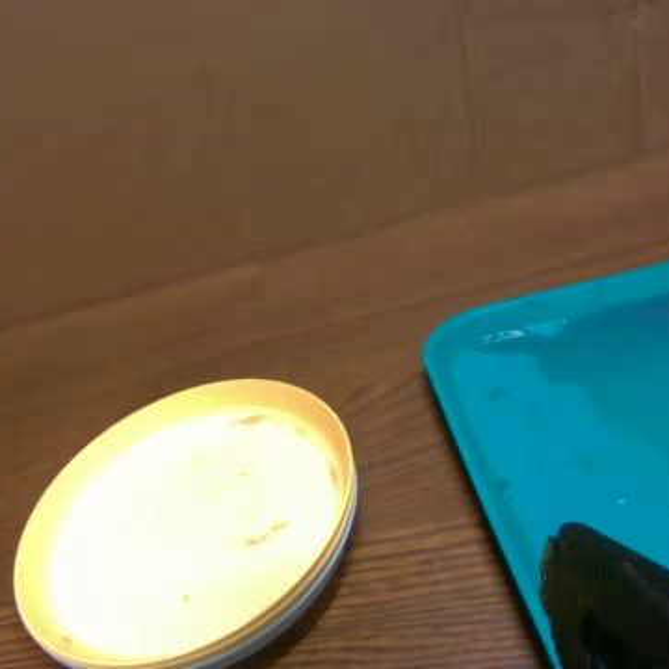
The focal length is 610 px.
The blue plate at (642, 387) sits 32.0cm from the camera.
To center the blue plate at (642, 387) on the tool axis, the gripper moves 20.8cm to the right and 9.3cm down.
